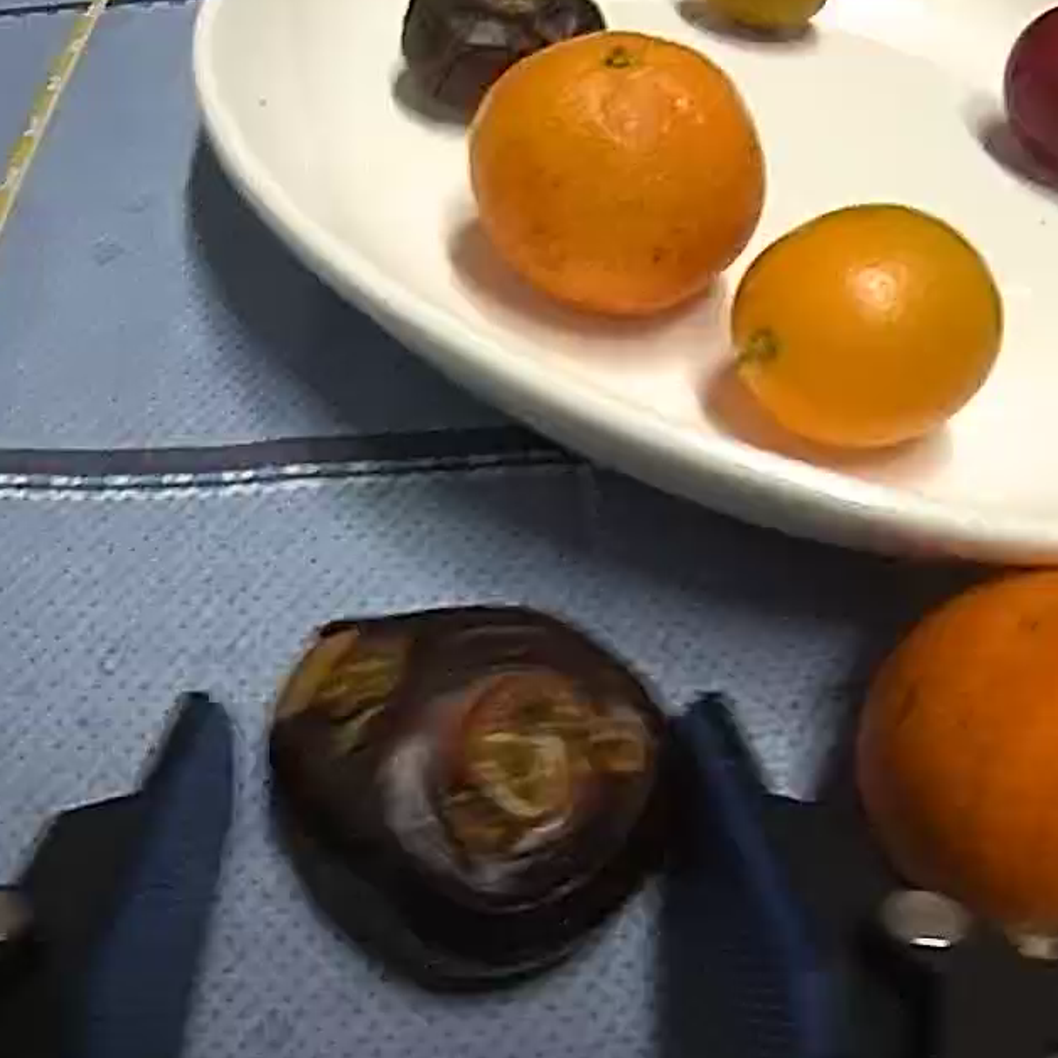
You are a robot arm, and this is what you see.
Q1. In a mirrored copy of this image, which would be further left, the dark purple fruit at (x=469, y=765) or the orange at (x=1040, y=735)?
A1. the orange

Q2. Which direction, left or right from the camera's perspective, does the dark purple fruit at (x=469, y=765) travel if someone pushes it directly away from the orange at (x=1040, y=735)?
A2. left

